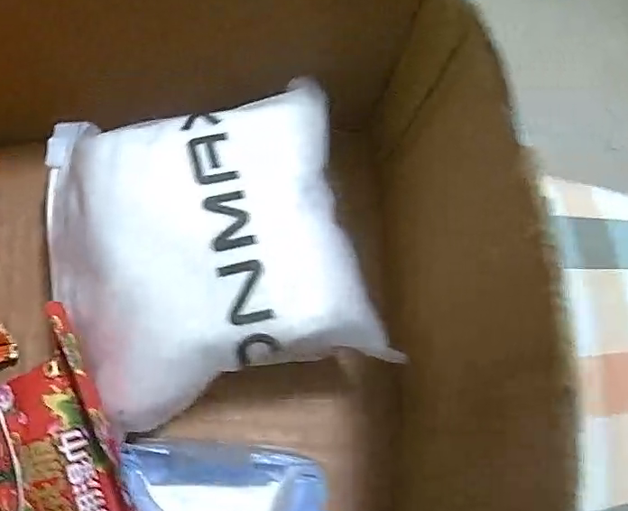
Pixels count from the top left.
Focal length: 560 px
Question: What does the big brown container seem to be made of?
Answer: It seems to be made of cardboard.

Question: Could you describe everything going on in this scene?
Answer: The view looks down into an open brown box holding a white pouch with dark lettering, a red package with colorful printing, and a blue-edged item at the bottom. A bit of something orange peeks in at the left edge. Outside the box on the right, there is a pale surface with colored checks or stripes.

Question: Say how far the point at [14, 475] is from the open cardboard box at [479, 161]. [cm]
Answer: ~16.7 cm.

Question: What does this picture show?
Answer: It shows the inside of a box with a few packaged items in it, seen from above.

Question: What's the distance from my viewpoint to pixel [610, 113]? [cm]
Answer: ~138.5 cm.

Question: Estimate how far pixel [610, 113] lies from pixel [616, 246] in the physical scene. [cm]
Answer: ~142.0 cm.

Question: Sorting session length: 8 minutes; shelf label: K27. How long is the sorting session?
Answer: 8 minutes

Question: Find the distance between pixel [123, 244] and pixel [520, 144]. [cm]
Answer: ~11.8 cm.

